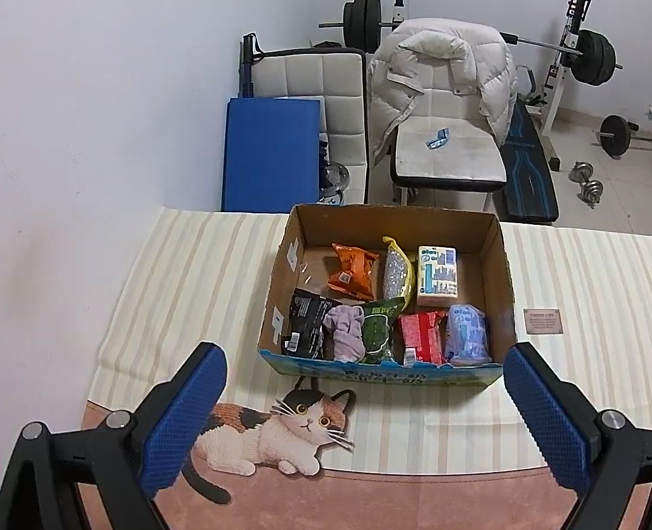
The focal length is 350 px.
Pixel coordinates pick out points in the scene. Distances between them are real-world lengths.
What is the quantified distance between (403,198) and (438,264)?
78.8cm

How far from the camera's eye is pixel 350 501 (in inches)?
15.52

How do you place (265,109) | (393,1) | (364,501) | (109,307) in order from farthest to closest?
(393,1)
(265,109)
(109,307)
(364,501)

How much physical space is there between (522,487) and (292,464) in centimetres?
32.2

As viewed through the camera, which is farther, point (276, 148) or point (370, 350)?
point (276, 148)

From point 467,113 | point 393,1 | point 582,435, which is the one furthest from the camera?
point 393,1

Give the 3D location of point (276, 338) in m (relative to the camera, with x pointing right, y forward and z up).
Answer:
(-0.070, 0.487, -0.103)

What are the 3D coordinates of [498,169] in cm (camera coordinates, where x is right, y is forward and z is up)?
(59.5, 109.3, 32.8)

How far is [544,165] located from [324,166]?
112.0 centimetres

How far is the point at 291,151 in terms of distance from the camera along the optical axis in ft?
3.189

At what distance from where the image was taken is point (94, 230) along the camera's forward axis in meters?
0.523

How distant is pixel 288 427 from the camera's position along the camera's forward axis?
1.508 ft

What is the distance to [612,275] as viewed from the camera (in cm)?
51.4

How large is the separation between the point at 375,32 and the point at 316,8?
48.5 cm

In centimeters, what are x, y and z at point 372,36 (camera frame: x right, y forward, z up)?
(19.3, 137.1, 104.4)

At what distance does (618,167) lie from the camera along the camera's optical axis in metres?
1.605

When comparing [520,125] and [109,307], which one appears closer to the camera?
[109,307]

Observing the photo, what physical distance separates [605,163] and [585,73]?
26.71 inches

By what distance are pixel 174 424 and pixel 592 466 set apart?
0.345 ft

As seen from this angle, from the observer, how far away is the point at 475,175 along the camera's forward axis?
1.090 meters

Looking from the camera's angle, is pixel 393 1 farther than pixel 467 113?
Yes

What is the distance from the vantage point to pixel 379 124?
1.315 metres

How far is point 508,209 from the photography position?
4.523 feet
